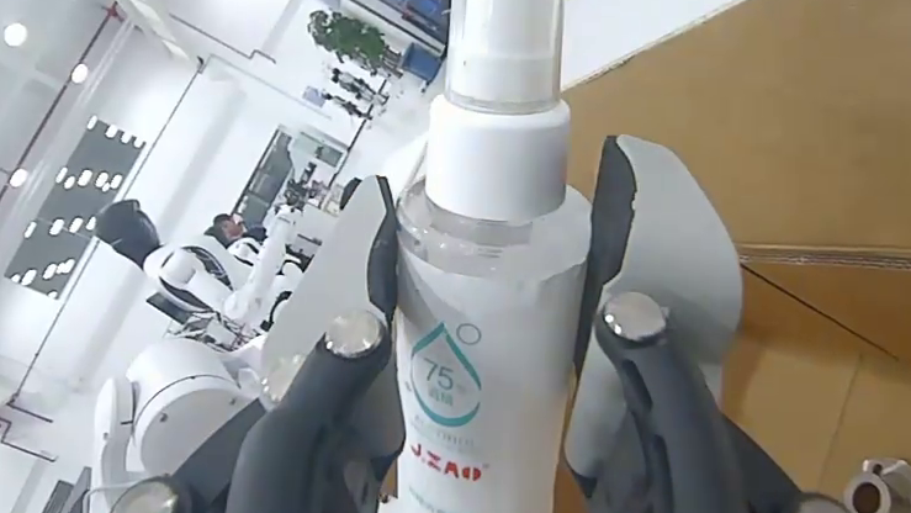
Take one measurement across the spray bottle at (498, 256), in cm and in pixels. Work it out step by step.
True size ≈ 3.4 cm
Edges: (399, 253), (585, 259)
Apparent size = √((585 − 399)² + (259 − 253)²) = 186 px
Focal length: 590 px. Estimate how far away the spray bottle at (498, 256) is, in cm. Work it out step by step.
Distance = focal length × true size ÷ apparent size = 590 × 3.4 ÷ 186 = 10.8 cm
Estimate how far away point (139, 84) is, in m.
6.327
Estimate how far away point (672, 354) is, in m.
0.083
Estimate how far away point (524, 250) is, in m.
0.106
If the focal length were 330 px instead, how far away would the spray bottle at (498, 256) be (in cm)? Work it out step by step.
Distance = focal length × true size ÷ apparent size = 330 × 3.4 ÷ 186 = 6.0 cm
